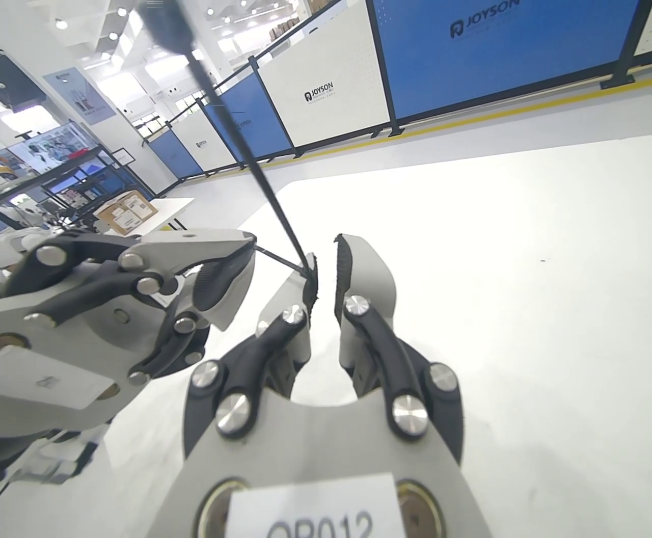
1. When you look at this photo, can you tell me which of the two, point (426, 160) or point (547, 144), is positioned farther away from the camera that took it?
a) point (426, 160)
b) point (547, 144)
a) point (426, 160)
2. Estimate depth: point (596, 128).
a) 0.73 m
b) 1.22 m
b) 1.22 m
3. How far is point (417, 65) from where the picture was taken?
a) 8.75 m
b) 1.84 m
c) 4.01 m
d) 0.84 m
b) 1.84 m
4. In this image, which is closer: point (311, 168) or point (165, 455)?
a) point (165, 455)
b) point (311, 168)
a) point (165, 455)
